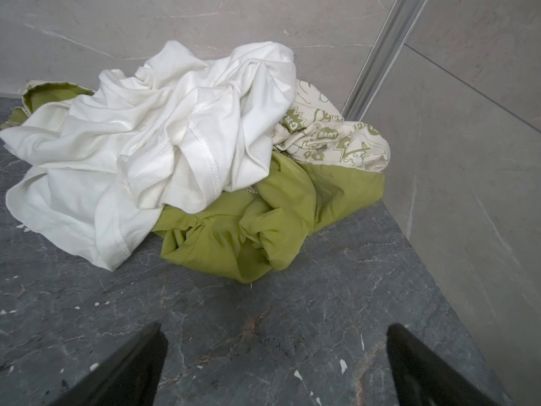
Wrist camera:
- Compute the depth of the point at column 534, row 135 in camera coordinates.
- 26.4 cm
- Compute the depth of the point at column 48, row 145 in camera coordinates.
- 22.0 cm
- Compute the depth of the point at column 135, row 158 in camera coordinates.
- 19.2 cm
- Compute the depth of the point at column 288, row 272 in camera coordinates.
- 26.4 cm
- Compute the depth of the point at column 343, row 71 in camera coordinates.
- 45.9 cm
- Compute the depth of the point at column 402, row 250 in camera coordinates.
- 33.3 cm
